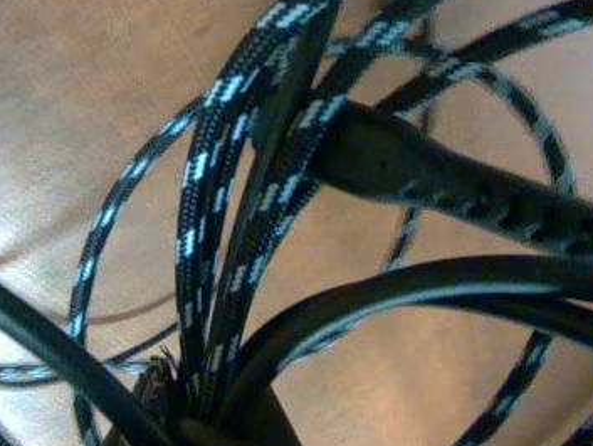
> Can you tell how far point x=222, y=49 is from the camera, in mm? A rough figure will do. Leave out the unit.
193
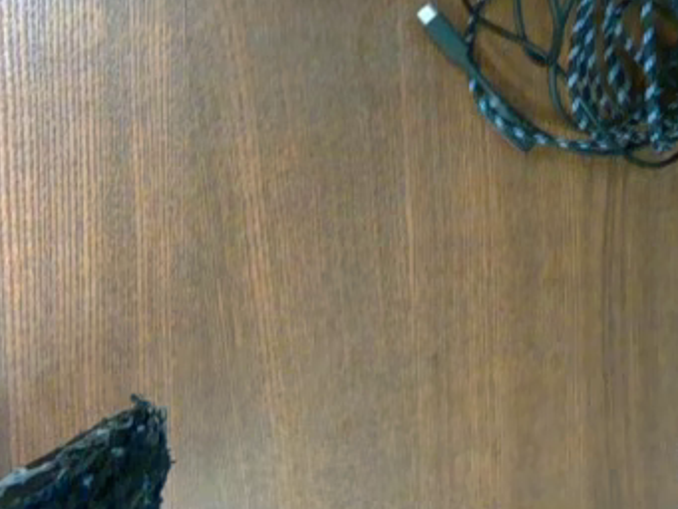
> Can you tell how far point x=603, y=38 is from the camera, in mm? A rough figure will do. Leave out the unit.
318
